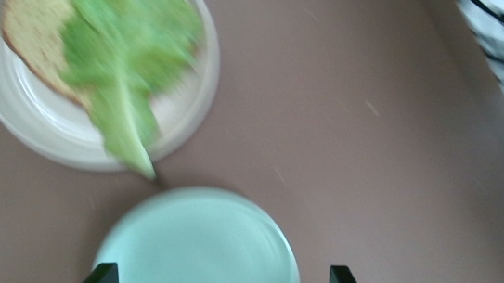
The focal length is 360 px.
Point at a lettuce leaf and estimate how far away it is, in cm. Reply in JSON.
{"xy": [132, 33], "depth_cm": 28.7}
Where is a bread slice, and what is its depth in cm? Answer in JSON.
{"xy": [37, 8], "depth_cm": 29.1}
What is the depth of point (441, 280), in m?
0.433
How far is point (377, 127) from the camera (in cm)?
39.4
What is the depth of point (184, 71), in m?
0.326
